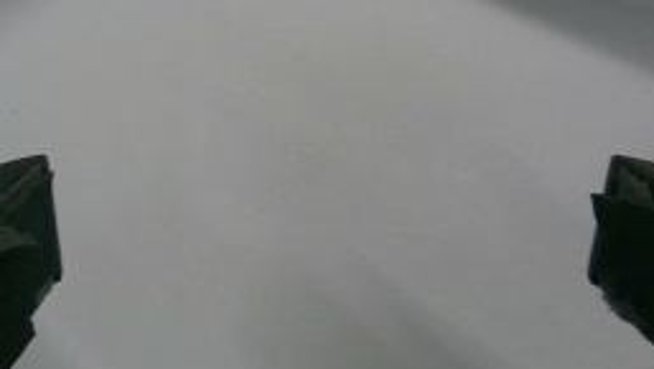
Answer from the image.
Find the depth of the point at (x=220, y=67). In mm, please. Depth: 184 millimetres.
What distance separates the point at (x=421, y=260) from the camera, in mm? 149 millimetres from the camera.
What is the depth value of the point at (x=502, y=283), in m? Roughly 0.147 metres from the viewpoint.
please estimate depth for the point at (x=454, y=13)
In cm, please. Estimated at 20.0 centimetres.
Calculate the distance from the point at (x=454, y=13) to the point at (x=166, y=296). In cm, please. approx 13.8 centimetres
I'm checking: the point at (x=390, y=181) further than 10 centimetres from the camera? Yes
